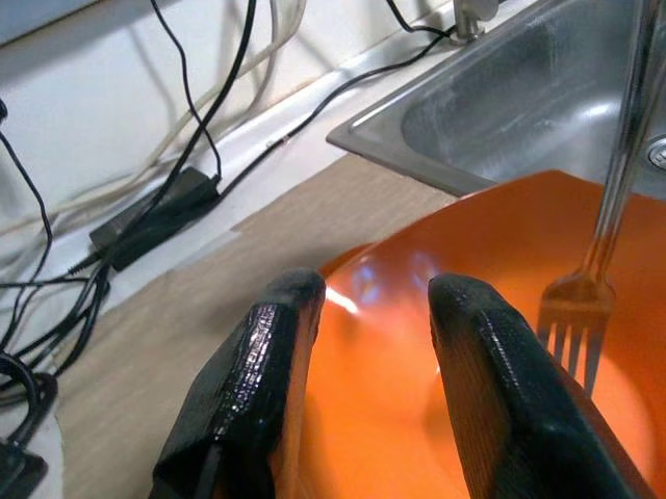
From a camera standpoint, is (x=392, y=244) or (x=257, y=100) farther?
(x=257, y=100)

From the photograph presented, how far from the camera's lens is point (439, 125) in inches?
20.86

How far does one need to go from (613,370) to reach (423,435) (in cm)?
9.3

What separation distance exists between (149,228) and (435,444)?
351mm

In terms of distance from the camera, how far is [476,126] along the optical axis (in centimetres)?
57.1

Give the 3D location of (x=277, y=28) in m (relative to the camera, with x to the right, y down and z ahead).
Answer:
(-0.071, -0.260, 0.488)

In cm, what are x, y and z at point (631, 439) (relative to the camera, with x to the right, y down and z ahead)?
(12.4, 8.0, 17.9)

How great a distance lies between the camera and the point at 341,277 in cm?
22.5

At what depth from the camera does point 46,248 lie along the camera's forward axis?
0.43 metres

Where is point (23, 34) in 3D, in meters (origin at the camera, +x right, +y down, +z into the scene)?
(-0.270, -0.187, 0.360)

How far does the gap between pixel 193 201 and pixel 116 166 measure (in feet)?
0.31

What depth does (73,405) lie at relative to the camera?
1.021 ft

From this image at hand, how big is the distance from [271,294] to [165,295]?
0.32m

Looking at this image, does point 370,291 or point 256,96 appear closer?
point 370,291

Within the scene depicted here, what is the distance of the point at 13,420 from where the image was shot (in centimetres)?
31.1

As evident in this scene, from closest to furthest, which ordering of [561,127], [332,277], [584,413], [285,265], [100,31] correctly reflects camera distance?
[584,413], [332,277], [285,265], [100,31], [561,127]

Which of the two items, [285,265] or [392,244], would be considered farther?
[285,265]

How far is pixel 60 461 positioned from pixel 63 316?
0.516 ft

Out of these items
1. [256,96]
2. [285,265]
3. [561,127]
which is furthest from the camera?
[561,127]

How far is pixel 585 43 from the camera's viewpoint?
1.976ft

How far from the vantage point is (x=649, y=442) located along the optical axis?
176 mm

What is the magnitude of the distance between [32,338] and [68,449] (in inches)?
5.96

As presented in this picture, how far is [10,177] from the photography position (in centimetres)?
41.0
